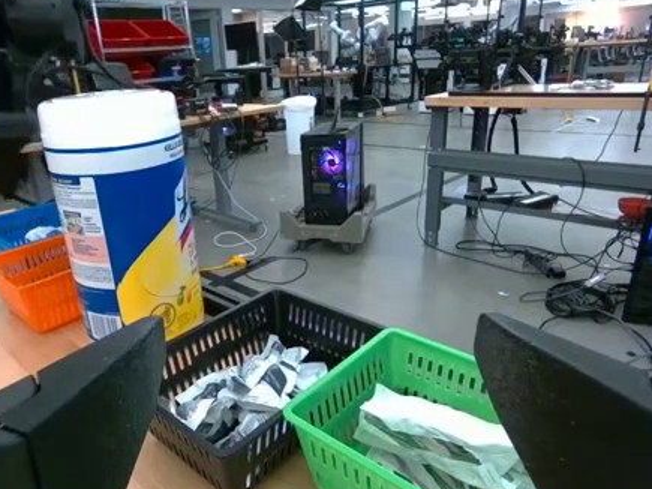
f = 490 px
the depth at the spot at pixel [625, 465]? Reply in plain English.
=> That's 0.07 m.
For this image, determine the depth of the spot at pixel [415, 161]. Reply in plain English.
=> That's 4.10 m.
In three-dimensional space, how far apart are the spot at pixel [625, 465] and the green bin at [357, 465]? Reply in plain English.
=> I get 0.18 m.
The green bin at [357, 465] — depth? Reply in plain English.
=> Estimated at 0.24 m.
